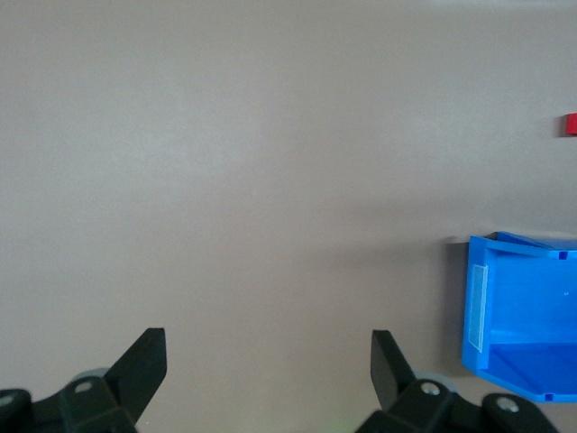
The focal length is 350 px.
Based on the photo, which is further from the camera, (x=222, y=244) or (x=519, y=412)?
(x=222, y=244)

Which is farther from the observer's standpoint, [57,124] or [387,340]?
[57,124]

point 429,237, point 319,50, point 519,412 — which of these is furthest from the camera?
point 429,237

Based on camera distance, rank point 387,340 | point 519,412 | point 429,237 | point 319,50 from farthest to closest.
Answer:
point 429,237 > point 319,50 > point 387,340 > point 519,412

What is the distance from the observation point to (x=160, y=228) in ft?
2.13

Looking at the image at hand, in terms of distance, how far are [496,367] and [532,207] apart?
29.6 cm

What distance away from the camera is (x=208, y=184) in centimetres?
63.7

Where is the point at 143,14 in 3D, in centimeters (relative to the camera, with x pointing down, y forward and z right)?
(-35.4, 59.6, -25.4)

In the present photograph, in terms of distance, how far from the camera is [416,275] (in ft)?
2.16

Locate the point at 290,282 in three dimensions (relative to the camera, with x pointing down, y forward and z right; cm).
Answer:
(11.8, 66.3, -0.1)

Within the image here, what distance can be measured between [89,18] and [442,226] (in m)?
0.73

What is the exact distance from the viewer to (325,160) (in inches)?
24.84

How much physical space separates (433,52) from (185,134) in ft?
1.50

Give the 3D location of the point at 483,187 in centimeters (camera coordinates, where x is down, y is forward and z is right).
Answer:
(-6.1, 63.6, 35.2)

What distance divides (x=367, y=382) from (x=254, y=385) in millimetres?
224

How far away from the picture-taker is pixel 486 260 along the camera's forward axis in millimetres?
578

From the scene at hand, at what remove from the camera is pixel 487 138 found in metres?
0.62

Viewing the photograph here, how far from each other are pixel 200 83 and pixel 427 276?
0.55 metres

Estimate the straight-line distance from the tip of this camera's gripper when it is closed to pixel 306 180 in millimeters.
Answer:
493

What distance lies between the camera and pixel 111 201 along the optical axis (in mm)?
641

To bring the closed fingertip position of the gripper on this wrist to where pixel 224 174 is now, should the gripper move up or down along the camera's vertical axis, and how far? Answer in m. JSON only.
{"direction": "up", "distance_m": 0.145}

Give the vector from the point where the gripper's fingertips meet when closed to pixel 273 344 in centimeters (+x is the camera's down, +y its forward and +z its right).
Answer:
(17.9, 51.5, -2.4)

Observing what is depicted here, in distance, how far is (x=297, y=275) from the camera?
66.1 cm

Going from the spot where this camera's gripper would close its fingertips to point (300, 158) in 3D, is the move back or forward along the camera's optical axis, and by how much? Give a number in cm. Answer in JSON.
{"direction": "forward", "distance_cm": 46.6}

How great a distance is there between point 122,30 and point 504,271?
2.670 ft

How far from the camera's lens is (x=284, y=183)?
25.12 inches
